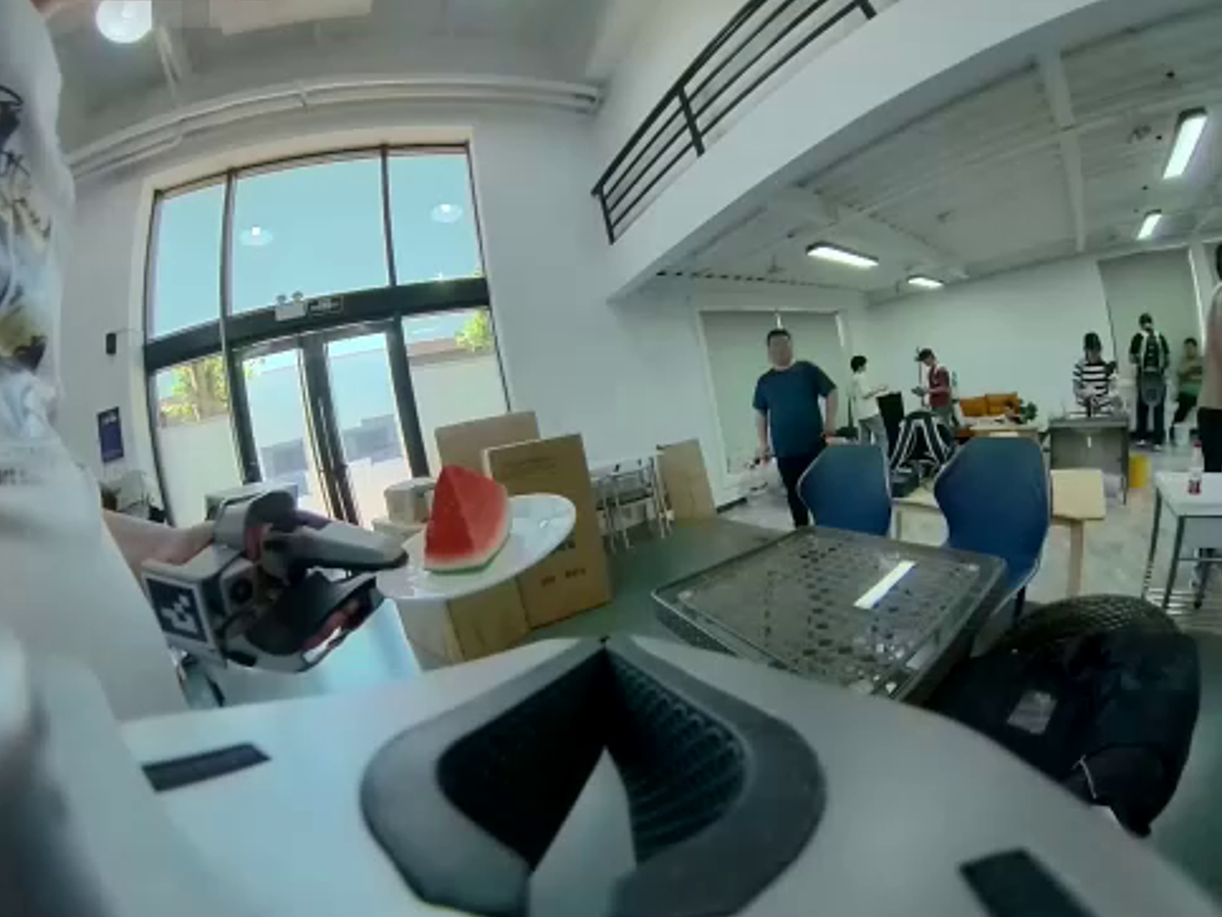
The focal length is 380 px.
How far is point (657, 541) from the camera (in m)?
3.47
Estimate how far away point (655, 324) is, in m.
4.21
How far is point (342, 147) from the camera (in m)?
2.86
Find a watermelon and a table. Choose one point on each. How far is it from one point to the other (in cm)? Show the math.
Watermelon: at (465, 516), depth ≈ 24.4 cm
Table: at (831, 589), depth ≈ 77.1 cm
Difference in the image plane ≈ 65.3 cm
Depth difference = 77.1 − 24.4 = 52.7 cm
Distance = √(difference in the image plane² + depth difference²) = √(65.3² + 52.7²) = 83.9 cm
